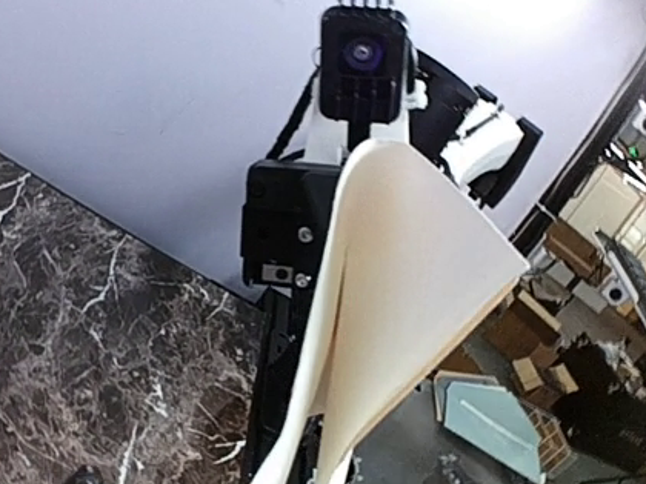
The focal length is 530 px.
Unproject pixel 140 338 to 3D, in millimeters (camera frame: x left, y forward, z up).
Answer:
(206, 573, -113)

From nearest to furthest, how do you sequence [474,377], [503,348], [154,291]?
1. [154,291]
2. [474,377]
3. [503,348]

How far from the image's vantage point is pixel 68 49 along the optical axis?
0.683 m

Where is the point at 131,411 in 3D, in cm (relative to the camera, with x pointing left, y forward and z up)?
(18.5, 48.0, -17.0)

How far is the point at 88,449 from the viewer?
1.349ft

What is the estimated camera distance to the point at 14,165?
671mm

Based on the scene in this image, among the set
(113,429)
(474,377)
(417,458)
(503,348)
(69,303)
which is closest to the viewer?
(113,429)

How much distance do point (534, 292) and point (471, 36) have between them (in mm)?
3624

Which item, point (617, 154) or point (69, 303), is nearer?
point (69, 303)

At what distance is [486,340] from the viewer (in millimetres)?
3719

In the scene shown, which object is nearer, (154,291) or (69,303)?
(69,303)

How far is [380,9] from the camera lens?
196mm

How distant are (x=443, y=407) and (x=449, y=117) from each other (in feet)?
2.160

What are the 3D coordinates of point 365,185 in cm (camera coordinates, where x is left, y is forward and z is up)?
(-1.1, 13.1, 1.4)

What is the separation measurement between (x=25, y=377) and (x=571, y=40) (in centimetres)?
81.6

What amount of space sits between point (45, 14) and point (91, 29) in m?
0.083

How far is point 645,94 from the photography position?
710 mm

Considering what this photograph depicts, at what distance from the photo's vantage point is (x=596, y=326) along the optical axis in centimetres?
404.5

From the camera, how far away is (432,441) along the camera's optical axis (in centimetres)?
76.0

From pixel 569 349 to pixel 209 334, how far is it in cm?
350.7

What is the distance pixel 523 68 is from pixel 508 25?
0.067 m

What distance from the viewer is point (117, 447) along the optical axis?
43.4cm

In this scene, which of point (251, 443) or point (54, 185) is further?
point (54, 185)
